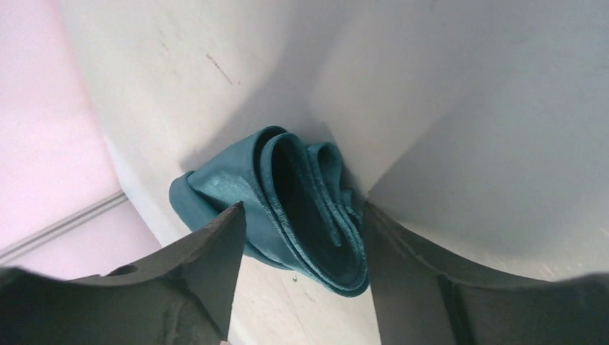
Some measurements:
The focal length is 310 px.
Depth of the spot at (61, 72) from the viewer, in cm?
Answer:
That's 47.7 centimetres.
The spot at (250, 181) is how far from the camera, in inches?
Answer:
The camera is 6.0 inches from the spot at (250, 181).
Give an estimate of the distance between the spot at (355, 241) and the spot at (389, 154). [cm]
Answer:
Somewhere around 4.7 centimetres.
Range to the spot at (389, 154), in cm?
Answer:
12.6 centimetres or so.
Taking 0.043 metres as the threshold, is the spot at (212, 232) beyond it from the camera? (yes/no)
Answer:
yes
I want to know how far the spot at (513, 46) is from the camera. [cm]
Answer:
Maybe 7.9 centimetres.
